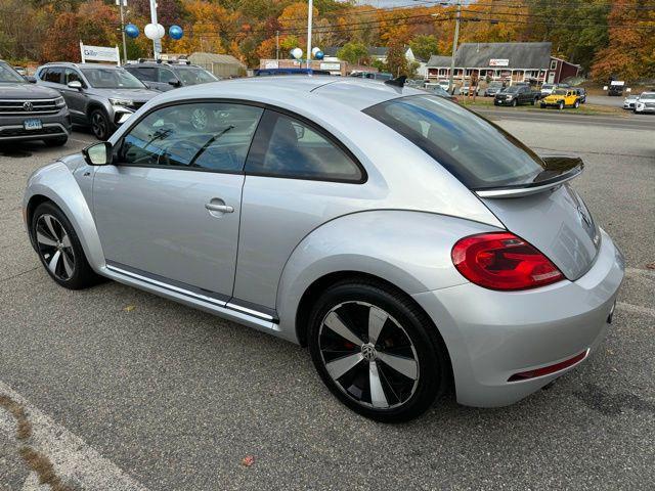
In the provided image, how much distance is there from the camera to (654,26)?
221 feet

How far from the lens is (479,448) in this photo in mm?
2264

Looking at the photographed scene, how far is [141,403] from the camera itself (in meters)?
2.58

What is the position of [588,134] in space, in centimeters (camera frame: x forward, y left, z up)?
(1603, -850, 361)

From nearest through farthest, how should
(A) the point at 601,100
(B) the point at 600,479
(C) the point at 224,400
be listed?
(B) the point at 600,479
(C) the point at 224,400
(A) the point at 601,100

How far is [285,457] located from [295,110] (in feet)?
5.52

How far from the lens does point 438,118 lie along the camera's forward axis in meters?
2.75

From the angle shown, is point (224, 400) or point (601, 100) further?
point (601, 100)

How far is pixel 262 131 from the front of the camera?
2.67 metres

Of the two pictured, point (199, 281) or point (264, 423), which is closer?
point (264, 423)

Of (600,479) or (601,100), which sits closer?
(600,479)

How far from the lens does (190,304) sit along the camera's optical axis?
2982 mm

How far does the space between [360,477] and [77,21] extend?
234ft

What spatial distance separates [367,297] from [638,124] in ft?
81.0

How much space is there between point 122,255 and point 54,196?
0.78 meters

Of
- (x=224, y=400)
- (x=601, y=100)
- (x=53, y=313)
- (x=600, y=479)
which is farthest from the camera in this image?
(x=601, y=100)

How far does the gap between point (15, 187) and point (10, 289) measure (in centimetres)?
411

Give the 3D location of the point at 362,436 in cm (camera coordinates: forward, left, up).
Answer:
(234, -17, -91)

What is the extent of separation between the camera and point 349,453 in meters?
2.24

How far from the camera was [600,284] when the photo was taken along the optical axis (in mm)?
2205

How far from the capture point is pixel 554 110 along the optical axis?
33.7 meters

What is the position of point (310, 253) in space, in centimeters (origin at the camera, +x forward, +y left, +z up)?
(235, 8, -4)

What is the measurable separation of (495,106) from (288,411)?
3881 cm
